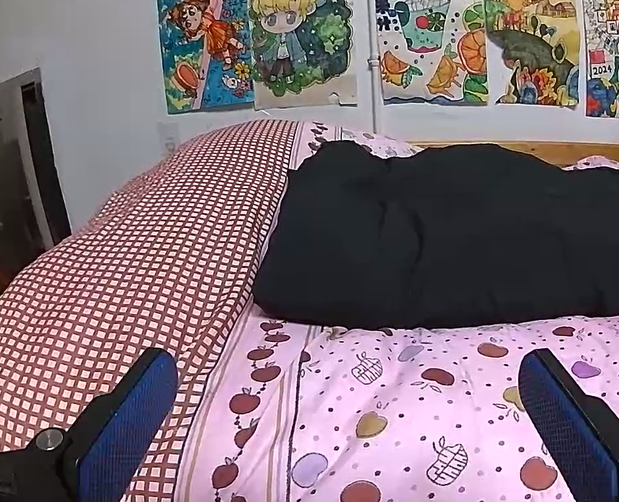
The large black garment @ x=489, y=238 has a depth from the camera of 325mm.
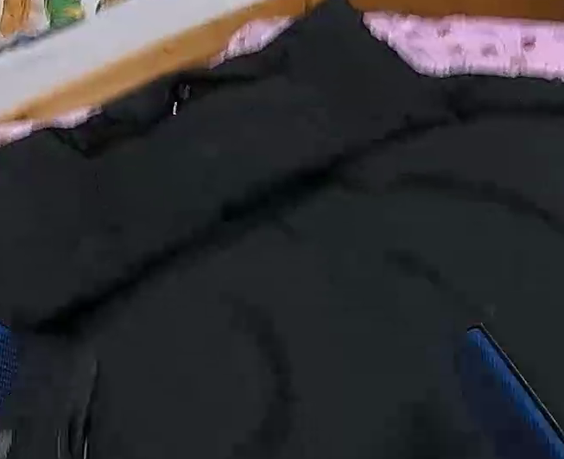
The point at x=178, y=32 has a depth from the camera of 898mm.
